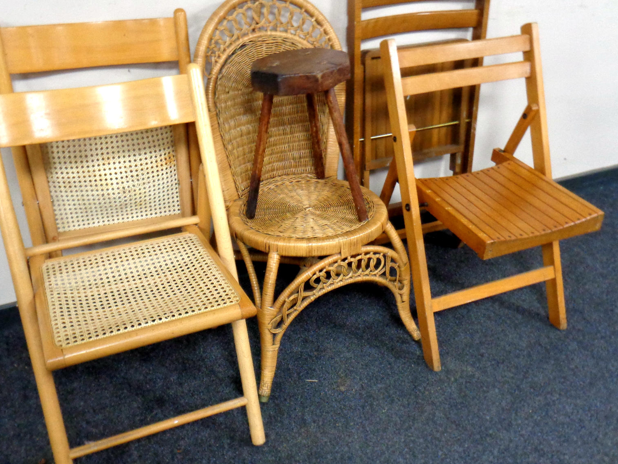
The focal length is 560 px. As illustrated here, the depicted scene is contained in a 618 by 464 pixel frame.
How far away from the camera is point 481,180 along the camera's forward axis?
1.70 metres

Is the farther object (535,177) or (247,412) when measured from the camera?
(535,177)

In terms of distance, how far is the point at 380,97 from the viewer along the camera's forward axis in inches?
74.7

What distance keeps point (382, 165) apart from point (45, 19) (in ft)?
3.78

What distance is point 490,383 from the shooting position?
1566 millimetres

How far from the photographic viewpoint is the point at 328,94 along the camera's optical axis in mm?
1385

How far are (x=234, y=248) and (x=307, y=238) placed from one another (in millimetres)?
662

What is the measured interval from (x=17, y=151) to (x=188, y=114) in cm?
46

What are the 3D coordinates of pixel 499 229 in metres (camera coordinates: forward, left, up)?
(1.42, -0.47, 0.00)

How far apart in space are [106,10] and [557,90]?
1.80 meters

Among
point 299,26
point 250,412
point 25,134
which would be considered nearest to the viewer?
point 25,134

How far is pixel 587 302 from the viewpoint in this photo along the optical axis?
1.90 metres

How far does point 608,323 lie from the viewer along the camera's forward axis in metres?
1.80

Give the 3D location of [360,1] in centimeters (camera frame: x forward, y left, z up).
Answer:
(171, -16, 70)

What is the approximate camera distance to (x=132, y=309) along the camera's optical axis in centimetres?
114

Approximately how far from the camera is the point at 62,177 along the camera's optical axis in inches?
56.3

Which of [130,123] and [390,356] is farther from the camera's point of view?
[390,356]

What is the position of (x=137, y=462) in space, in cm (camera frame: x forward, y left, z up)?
(133, 42, -56)

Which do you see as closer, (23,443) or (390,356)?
(23,443)

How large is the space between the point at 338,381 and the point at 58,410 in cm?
74

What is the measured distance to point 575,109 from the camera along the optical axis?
96.5 inches

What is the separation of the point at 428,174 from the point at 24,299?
62.9 inches

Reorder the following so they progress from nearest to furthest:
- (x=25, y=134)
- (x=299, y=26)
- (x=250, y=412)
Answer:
(x=25, y=134), (x=250, y=412), (x=299, y=26)
